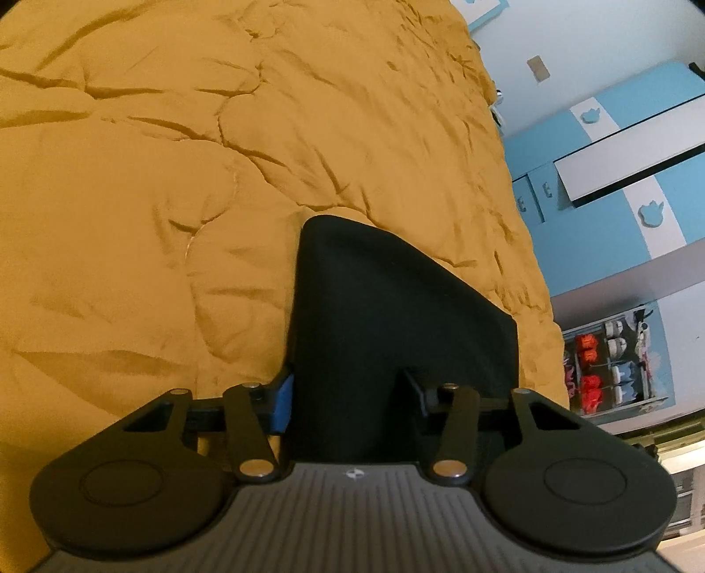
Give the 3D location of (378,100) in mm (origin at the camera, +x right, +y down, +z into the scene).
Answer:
(27, -208, 311)

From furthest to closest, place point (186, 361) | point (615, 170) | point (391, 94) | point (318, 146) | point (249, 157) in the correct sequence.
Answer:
1. point (615, 170)
2. point (391, 94)
3. point (318, 146)
4. point (249, 157)
5. point (186, 361)

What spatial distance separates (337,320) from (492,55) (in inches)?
78.04

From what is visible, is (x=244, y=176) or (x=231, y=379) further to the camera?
(x=244, y=176)

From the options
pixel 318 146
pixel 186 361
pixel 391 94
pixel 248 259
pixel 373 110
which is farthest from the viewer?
pixel 391 94

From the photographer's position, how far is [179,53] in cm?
15.6

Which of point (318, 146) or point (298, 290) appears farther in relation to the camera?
point (318, 146)

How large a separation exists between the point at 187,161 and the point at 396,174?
0.613 feet

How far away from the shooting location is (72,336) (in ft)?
0.271

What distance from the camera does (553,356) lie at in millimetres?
431

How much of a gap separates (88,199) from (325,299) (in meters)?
0.121

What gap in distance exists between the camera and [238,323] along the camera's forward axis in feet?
0.448

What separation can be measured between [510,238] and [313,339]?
0.415m

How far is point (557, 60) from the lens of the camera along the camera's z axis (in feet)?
4.184

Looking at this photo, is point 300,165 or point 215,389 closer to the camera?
point 215,389

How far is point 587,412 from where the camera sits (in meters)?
1.226

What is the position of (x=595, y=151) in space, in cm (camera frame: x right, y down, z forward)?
(130.2, -76.7, 129.5)

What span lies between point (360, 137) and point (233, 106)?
0.119m

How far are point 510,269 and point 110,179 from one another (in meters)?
0.441

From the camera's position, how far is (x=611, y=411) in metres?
1.152

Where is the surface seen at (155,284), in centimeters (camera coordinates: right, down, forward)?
(-7.9, -0.4, 11.4)

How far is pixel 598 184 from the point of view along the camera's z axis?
1235mm

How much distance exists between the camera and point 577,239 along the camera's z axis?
4.225 ft
